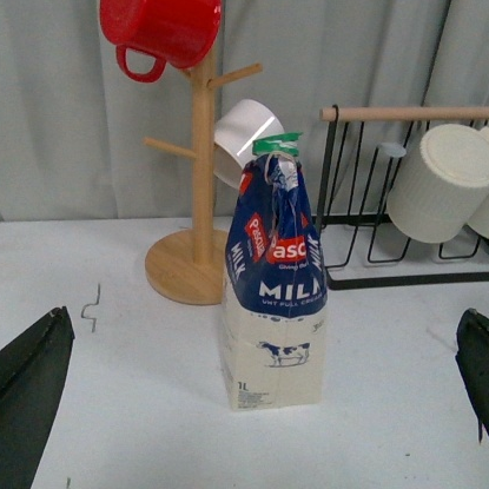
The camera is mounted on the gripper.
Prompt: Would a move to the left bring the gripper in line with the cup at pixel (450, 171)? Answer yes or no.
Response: no

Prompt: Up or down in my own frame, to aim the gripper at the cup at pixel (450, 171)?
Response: For pointing at the cup at pixel (450, 171), the required vertical shift in the gripper's frame is down.

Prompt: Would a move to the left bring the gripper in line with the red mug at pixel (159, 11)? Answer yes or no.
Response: yes

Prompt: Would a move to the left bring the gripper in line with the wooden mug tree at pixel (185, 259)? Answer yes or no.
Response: yes

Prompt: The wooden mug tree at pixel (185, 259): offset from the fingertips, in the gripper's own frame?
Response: It's 3.9 cm left, 23.6 cm down and 34.9 cm forward.

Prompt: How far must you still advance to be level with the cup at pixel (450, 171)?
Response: It's 29.8 cm.

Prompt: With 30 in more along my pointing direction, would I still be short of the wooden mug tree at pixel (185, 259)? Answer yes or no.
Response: no

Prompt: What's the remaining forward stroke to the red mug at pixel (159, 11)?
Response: Still 28.0 cm.

